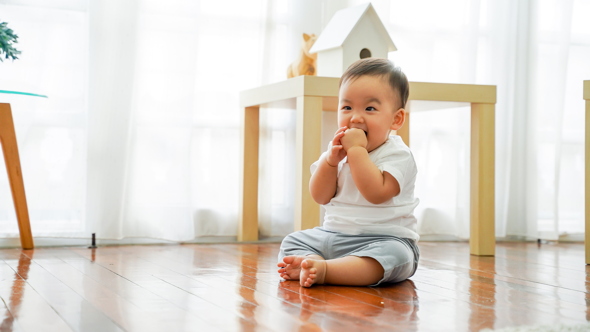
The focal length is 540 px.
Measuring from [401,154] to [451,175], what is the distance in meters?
0.97

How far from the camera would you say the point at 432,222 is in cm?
194

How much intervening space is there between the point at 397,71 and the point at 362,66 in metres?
0.08

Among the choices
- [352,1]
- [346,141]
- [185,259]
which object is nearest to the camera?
[346,141]

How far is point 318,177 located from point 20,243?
95cm

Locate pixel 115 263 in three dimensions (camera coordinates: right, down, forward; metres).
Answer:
(-0.42, 0.23, 1.25)

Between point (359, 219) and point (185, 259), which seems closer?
point (359, 219)

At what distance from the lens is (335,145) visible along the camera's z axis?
1.05 m

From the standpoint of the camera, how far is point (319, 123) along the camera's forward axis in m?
1.37

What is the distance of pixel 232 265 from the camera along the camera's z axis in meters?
1.25

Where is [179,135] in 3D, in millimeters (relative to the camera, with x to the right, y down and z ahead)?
(-361, -96, 1677)

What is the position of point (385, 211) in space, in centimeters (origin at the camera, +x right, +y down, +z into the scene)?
(18, 9, 107)

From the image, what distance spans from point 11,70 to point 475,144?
4.42ft

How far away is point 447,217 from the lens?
1951 millimetres

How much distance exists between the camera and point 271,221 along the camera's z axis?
1.79 metres

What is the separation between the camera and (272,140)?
181 cm

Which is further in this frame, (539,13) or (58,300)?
(539,13)

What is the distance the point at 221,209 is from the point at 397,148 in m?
0.82

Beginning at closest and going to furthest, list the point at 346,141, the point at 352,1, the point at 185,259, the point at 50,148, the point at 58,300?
the point at 58,300
the point at 346,141
the point at 185,259
the point at 50,148
the point at 352,1

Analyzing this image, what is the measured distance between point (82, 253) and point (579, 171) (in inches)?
71.5

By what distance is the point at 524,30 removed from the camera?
6.68ft

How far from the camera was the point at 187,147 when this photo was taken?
1674 millimetres

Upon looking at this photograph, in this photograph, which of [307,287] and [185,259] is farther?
[185,259]
